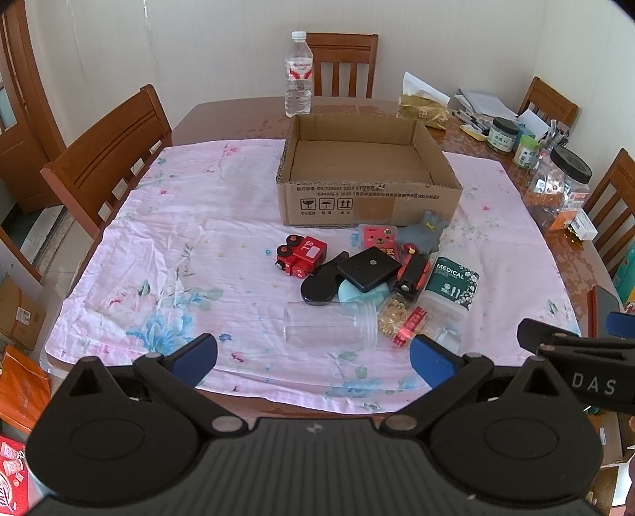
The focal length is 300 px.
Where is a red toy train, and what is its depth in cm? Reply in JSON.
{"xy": [301, 255], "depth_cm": 34.8}
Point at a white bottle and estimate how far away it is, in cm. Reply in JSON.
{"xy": [298, 61], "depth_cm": 53.7}
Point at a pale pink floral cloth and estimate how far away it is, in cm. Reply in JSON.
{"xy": [181, 266], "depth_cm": 36.7}
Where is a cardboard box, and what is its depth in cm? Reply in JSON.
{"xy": [347, 169], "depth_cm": 48.6}
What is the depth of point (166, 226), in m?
0.41
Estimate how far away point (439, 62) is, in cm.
111.7
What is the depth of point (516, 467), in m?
0.04
